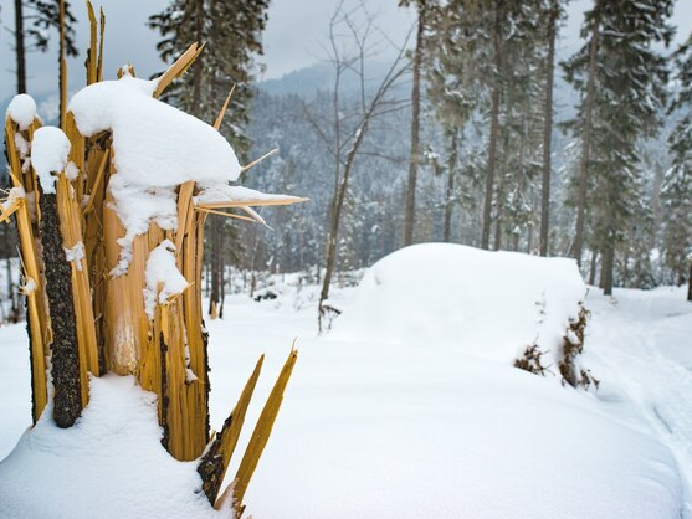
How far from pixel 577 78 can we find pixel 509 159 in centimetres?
435

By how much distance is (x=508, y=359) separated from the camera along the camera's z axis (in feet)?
14.2

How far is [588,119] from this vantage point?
13963 millimetres

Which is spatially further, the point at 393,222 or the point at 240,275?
the point at 393,222

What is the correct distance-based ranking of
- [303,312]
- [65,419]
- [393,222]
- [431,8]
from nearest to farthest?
[65,419] → [431,8] → [303,312] → [393,222]

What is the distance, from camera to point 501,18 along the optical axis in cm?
1347

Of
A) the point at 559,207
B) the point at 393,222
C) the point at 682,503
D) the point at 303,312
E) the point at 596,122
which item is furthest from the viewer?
the point at 393,222

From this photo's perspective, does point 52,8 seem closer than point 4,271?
Yes

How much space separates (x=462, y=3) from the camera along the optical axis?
472 inches

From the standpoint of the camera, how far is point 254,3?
1058 cm

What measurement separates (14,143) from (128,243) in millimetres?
392

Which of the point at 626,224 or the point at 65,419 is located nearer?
the point at 65,419

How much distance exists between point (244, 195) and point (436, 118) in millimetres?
12755

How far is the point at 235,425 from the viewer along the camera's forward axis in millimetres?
1082

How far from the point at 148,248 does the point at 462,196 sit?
2001 centimetres

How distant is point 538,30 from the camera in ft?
45.8

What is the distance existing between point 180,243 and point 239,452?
928 millimetres

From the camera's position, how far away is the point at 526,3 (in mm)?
13698

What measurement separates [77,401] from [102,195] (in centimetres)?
59

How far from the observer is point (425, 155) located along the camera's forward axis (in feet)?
44.7

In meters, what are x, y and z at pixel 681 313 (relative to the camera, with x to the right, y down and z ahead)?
(11.98, 1.93, 13.19)

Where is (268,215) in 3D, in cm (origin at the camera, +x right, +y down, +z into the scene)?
(-1342, -770, 6636)

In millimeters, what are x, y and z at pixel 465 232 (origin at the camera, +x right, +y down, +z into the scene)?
(17310, -3861, 54299)
